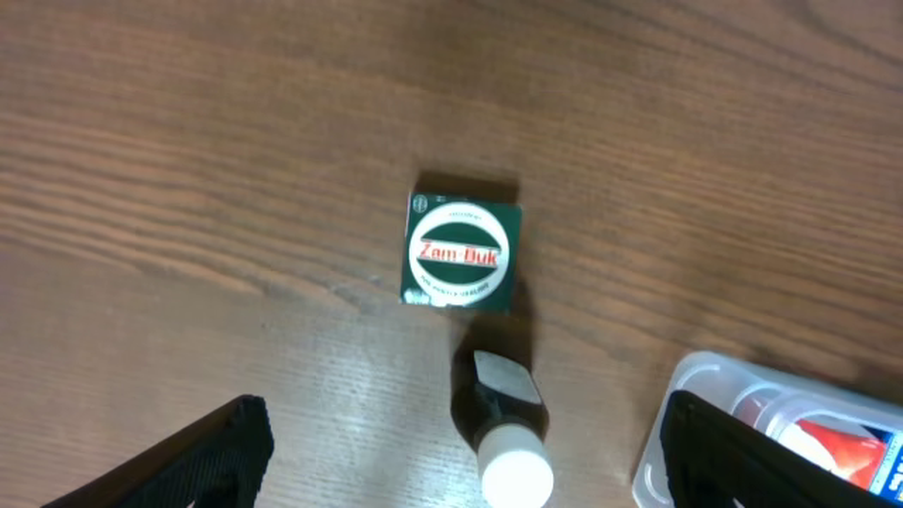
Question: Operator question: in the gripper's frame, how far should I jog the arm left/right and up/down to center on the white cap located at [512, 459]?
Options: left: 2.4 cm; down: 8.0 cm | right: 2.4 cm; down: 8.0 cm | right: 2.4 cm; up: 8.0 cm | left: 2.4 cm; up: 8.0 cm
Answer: right: 2.4 cm; down: 8.0 cm

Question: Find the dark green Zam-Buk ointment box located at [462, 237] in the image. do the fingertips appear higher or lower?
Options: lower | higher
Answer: lower

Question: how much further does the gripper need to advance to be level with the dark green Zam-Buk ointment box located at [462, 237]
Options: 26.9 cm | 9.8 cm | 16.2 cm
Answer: 16.2 cm

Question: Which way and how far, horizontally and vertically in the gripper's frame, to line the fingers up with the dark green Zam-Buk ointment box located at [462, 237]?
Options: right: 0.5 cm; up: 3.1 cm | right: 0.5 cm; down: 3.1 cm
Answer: right: 0.5 cm; down: 3.1 cm

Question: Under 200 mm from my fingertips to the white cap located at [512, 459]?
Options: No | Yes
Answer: Yes

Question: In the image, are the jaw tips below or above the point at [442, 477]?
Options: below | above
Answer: above

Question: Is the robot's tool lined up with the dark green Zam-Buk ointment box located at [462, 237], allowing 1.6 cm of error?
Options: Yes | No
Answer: No

